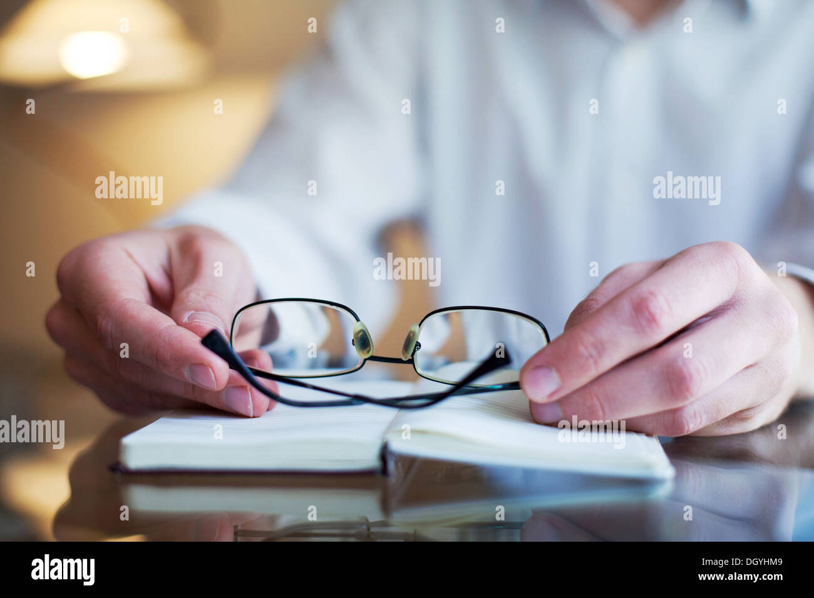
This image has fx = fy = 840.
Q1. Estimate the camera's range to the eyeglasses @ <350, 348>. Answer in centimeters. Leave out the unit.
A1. 42.0

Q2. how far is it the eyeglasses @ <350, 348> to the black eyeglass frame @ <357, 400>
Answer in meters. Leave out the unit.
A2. 0.060

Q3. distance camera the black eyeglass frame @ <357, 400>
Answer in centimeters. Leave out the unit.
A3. 36.4

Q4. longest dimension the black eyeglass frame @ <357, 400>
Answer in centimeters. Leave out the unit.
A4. 14.6

